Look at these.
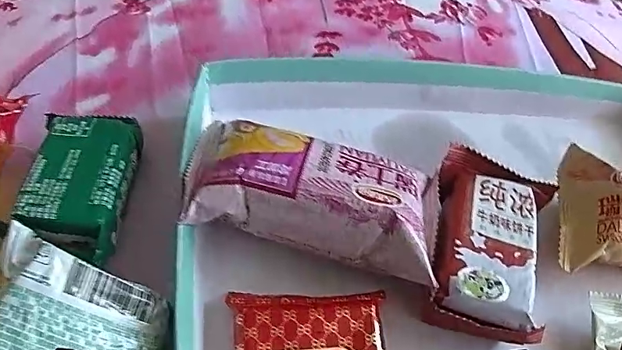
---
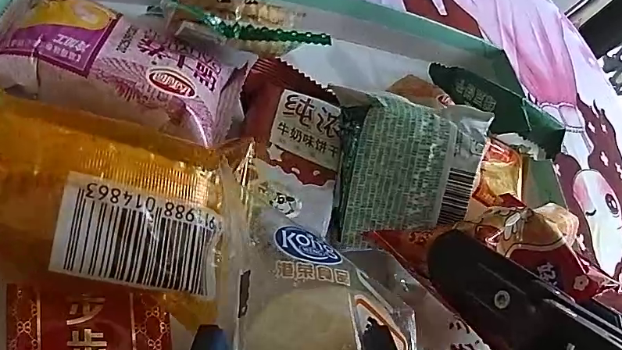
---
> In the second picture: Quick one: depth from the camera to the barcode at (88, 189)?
4.0 in
